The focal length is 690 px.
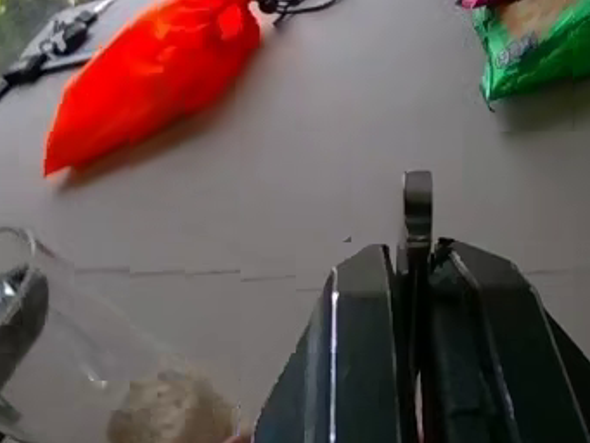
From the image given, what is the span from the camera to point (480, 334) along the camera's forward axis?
70mm

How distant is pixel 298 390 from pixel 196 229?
0.374m

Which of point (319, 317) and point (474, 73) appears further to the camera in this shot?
point (474, 73)

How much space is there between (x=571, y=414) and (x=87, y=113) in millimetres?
538

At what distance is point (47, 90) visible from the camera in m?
0.764

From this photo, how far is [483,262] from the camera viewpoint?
8.3 centimetres

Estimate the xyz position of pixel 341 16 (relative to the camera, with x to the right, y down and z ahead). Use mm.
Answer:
(36, -155, 522)

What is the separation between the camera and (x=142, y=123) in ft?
1.769

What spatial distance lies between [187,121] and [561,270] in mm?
340

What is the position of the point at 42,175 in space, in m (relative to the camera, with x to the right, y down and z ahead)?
(-0.217, -0.039, 0.613)

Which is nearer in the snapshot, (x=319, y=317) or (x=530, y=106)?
(x=319, y=317)

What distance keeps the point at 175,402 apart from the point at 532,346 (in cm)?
27.1

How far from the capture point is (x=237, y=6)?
547 millimetres

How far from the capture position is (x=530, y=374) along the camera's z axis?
0.064 metres

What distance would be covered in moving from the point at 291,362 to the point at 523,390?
0.024 meters

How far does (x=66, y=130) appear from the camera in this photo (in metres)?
0.566

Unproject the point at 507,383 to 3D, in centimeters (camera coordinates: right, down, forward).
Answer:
(2.0, 1.5, 6.3)

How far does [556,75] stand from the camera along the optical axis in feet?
1.092

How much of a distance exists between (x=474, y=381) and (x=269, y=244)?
1.056 ft

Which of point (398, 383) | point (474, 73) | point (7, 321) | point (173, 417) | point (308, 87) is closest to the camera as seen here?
point (398, 383)

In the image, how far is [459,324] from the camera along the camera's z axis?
73 mm

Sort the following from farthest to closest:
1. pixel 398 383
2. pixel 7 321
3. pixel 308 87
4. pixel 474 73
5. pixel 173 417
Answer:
pixel 308 87 > pixel 474 73 > pixel 173 417 > pixel 7 321 > pixel 398 383

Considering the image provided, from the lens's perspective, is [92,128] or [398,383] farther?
[92,128]
